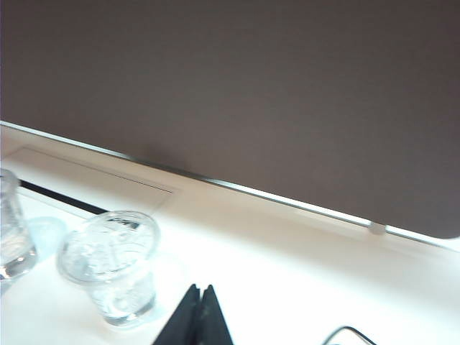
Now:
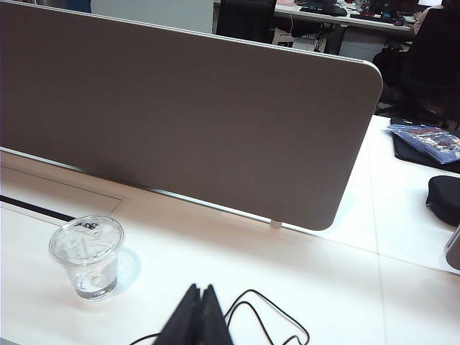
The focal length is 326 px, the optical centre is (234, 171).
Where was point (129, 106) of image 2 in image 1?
[174, 67]
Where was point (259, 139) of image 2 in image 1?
[357, 100]
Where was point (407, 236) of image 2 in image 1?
out of view
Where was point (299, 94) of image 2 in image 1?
[433, 13]
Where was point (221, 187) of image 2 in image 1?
[297, 175]
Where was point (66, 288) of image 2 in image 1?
[93, 306]
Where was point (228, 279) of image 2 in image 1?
[311, 308]
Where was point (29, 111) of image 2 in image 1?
[68, 87]
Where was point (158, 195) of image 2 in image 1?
[215, 187]
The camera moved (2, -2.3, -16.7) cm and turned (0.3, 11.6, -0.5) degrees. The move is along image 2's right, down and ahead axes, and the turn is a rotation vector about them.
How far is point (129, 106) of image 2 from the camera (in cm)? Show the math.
Match in image 1: (174, 67)
Lens distortion: small
Corrected for the turn = (174, 67) rotated by (-0.3, -11.6, 0.5) degrees = (103, 62)
Parallax in y = 62 − 106 = -44 px
Pixels from centre = 62 − 171 = -109 px
Depth = (focal length × move down − pixels from centre × move ahead) ÷ parallax = (326 × (-2.3) − (-109) × (-16.7)) ÷ (-44) = (-749.8 − 1820.3) ÷ (-44) = -2570.1 ÷ (-44) = 58.4 cm
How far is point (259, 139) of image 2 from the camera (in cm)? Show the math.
Match in image 1: (357, 100)
Lens distortion: small
Corrected for the turn = (357, 100) rotated by (-0.3, -11.6, 0.5) degrees = (287, 106)
Parallax in y = 106 − 139 = -33 px
Pixels from centre = 106 − 171 = -65 px
Depth = (focal length × move down − pixels from centre × move ahead) ÷ parallax = (326 × (-2.3) − (-65) × (-16.7)) ÷ (-33) = (-749.8 − 1085.5) ÷ (-33) = -1835.3 ÷ (-33) = 55.6 cm
